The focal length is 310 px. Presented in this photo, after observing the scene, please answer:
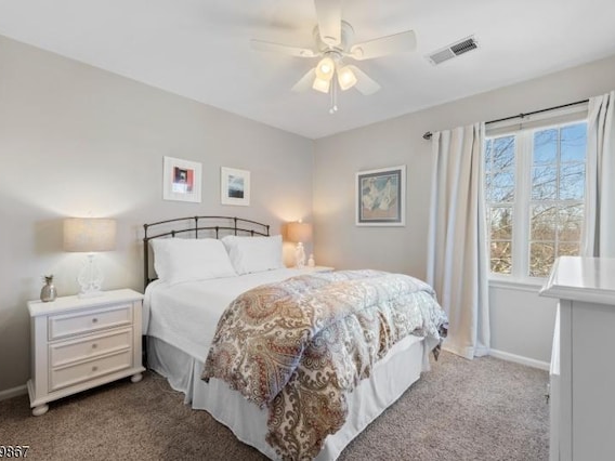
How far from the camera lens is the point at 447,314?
317cm

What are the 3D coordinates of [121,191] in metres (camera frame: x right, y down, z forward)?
(-1.69, -0.36, 2.91)

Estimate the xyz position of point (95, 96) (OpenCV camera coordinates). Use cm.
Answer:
(-181, -115, 275)

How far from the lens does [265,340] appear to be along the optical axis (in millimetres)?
1563

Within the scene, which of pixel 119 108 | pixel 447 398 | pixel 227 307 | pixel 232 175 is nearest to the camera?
pixel 227 307

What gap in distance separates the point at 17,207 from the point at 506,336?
4268mm

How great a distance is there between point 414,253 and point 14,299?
3.65m

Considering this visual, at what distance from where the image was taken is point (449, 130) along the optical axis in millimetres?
3251

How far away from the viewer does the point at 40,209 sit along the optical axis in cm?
249

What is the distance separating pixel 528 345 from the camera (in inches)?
111

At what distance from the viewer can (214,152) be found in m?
3.59

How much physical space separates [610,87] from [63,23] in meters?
4.12

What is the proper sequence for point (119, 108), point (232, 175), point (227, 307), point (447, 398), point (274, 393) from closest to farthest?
point (274, 393)
point (227, 307)
point (447, 398)
point (119, 108)
point (232, 175)

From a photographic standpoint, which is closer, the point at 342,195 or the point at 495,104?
the point at 495,104

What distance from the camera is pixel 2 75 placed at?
235 cm

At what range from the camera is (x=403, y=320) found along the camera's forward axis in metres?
2.10

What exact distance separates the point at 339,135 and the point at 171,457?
3903mm

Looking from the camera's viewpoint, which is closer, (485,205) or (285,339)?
(285,339)

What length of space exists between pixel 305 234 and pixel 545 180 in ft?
8.63

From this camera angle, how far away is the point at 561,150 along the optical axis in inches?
108

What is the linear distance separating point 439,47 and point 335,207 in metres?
2.44

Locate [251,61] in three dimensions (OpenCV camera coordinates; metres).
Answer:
(-0.46, -1.41, 2.62)
